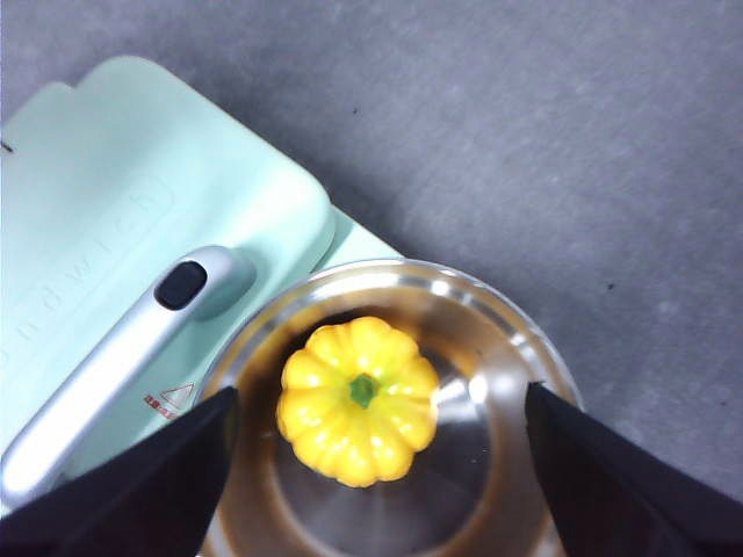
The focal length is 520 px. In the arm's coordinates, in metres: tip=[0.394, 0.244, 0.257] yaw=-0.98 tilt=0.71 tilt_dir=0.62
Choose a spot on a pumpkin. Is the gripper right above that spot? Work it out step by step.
Pumpkin: at (358, 398)
Where the gripper would land: (386, 432)
Offset right in the picture: about -0.014 m
Offset up in the picture: about 0.014 m
Picture right, in the arm's axes = (cos(yaw), sin(yaw)) = (cos(-0.98), sin(-0.98)) = (0.557, -0.830)
Picture up, in the arm's axes = (-sin(yaw), cos(yaw)) = (0.830, 0.557)
Move = offset right * picture right + offset up * picture up = -0.014 * (0.557, -0.830) + 0.014 * (0.830, 0.557) = (0.004, 0.019) m
New position = tip + move = (0.394, 0.244) + (0.004, 0.019) = (0.398, 0.263) m
Length of the move = sqrt(0.004^2 + 0.019^2) = 0.019 m
Lined up (within 0.02 m)? 0.019 < 0.02, so yes
